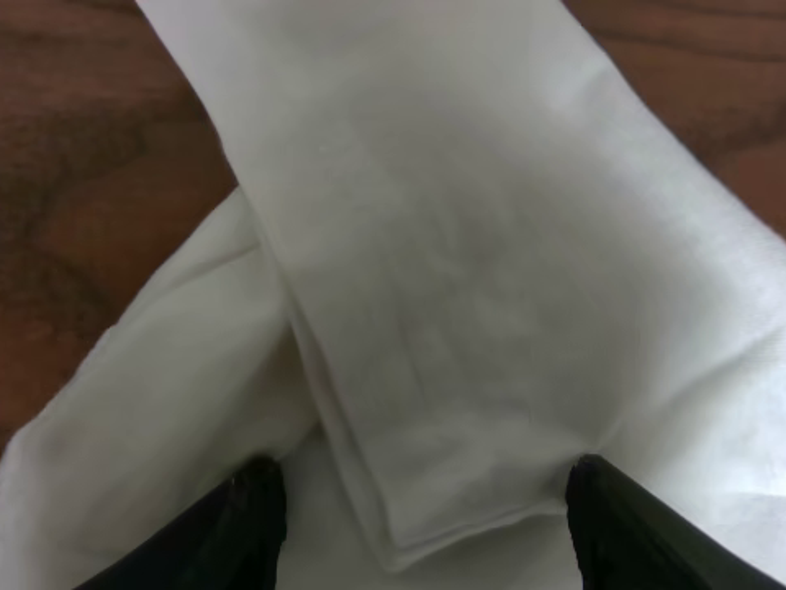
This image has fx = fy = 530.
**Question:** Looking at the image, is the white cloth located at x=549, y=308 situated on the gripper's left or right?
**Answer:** Right

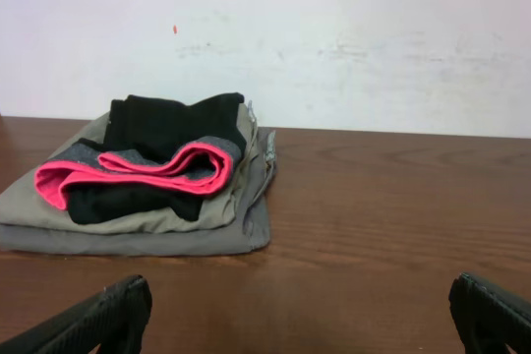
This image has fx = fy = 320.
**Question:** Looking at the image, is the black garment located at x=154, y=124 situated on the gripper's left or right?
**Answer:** Left

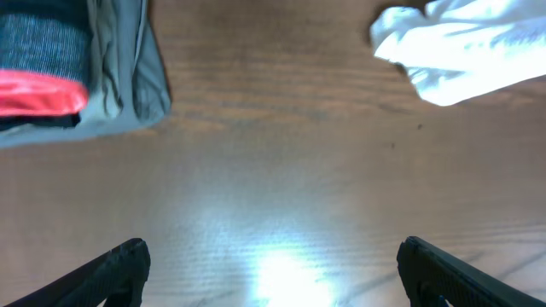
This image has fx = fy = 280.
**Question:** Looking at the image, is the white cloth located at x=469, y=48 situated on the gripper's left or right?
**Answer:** Right

